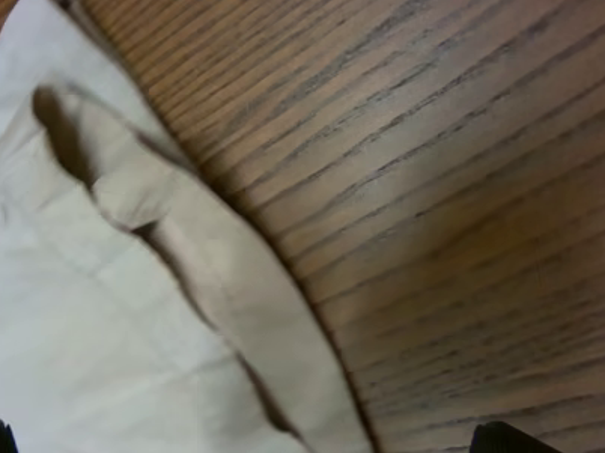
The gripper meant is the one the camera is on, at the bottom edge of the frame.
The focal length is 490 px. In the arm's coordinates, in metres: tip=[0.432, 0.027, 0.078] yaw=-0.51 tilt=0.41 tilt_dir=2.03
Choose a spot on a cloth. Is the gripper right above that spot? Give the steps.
Cloth: at (20, 277)
Spot straight below the gripper: (323, 321)
Error right in the image ≈ -0.130 m
Error up in the image ≈ 0.007 m
Image right, in the arm's axes = (cos(yaw), sin(yaw)) = (cos(-0.51), sin(-0.51)) = (0.873, -0.488)
Image up, in the arm's axes = (-sin(yaw), cos(yaw)) = (0.488, 0.873)
Move = error right × image right + error up × image up = -0.130 × (0.873, -0.488) + 0.007 × (0.488, 0.873) = (-0.110, 0.070) m
New position = tip + move = (0.432, 0.027) + (-0.110, 0.070) = (0.322, 0.097) m
Distance to move = √((-0.110)² + 0.070²) = 0.130 m
Lined up (within 0.02 m)? 0.130 ≥ 0.02, so no
